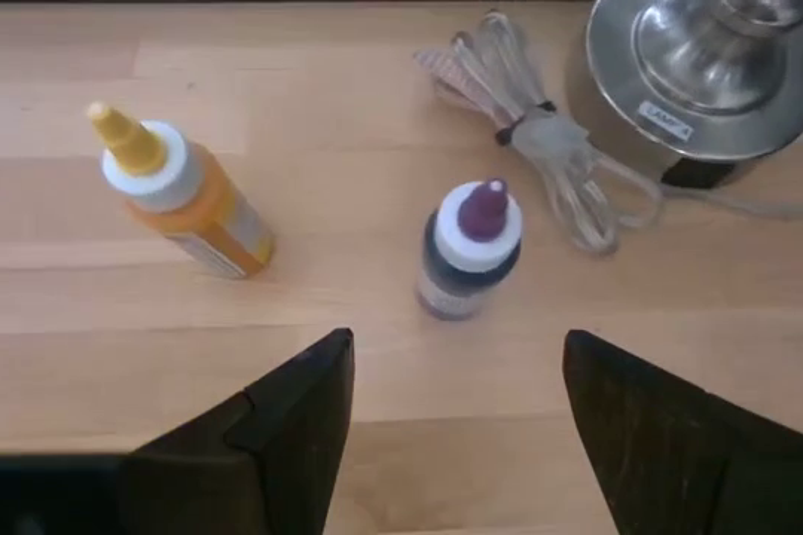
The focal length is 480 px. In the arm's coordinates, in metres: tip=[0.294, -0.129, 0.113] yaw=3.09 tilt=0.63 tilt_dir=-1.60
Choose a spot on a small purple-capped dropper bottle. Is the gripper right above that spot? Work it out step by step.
Small purple-capped dropper bottle: pixel (469, 251)
Spot straight below the gripper: (451, 376)
Gap right in the picture ≈ 0.002 m
Gap up in the picture ≈ 0.033 m
Picture right, in the arm's axes = (cos(yaw), sin(yaw)) = (cos(3.09), sin(3.09)) = (-0.999, 0.052)
Picture up, in the arm's axes = (-sin(yaw), cos(yaw)) = (-0.052, -0.999)
Move = gap right · picture right + gap up · picture up = 0.002 · (-0.999, 0.052) + 0.033 · (-0.052, -0.999) = (-0.004, -0.033) m
Target = tip + move = (0.294, -0.129) + (-0.004, -0.033) = (0.290, -0.162) m
Distance to move = √((-0.004)² + (-0.033)²) = 0.033 m
Lined up (within 0.02 m)? 0.033 ≥ 0.02, so no
